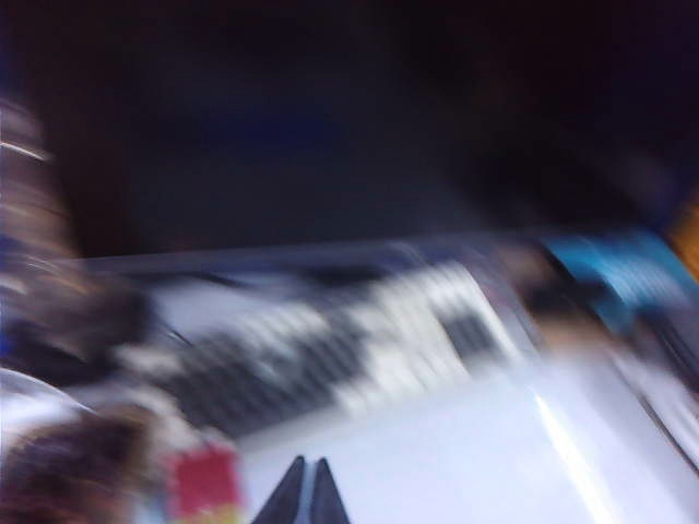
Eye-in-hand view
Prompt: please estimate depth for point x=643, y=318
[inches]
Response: 26.1 in

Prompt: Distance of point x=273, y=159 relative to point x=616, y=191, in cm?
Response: 37.5 cm

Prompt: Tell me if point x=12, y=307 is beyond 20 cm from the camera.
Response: yes

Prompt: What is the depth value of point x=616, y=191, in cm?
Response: 53.7 cm

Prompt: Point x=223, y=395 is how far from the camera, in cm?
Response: 50.9 cm

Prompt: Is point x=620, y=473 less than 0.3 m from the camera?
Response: no

